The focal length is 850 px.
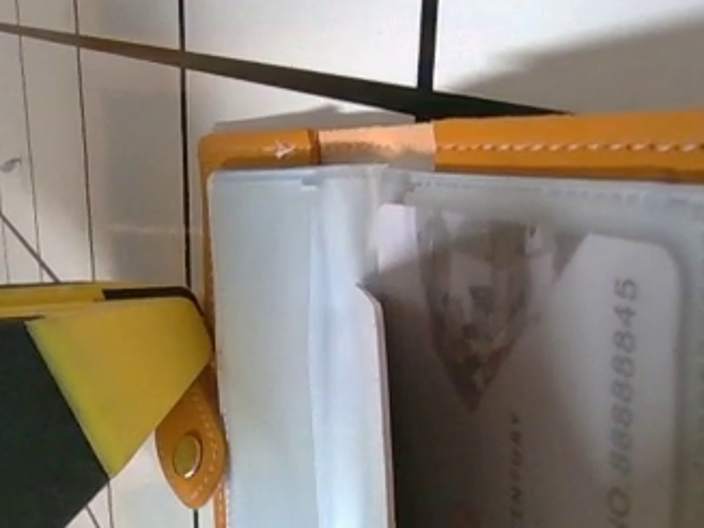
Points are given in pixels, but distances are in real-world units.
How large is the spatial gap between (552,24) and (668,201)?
1.37 inches

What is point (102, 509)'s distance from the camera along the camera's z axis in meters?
0.356

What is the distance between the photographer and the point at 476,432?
0.317ft

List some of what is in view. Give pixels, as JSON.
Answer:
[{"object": "whitish credit card", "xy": [356, 468]}]

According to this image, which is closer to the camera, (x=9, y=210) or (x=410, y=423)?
(x=410, y=423)

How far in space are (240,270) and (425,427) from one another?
0.063 m

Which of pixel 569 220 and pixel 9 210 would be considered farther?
pixel 9 210

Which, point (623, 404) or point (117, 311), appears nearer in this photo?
point (623, 404)

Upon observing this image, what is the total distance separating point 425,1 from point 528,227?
47 mm

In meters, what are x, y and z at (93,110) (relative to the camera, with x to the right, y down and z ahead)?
(-0.083, -0.049, 0.282)

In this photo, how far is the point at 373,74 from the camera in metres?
0.134

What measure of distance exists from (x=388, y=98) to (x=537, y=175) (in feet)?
0.151

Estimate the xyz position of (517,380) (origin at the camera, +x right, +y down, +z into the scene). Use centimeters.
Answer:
(1.8, 1.2, 9.0)

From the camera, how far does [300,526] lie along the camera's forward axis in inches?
5.64

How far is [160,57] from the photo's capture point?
219 millimetres

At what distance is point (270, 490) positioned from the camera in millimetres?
154

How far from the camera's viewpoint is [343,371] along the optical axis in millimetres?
121

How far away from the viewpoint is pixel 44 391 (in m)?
0.168
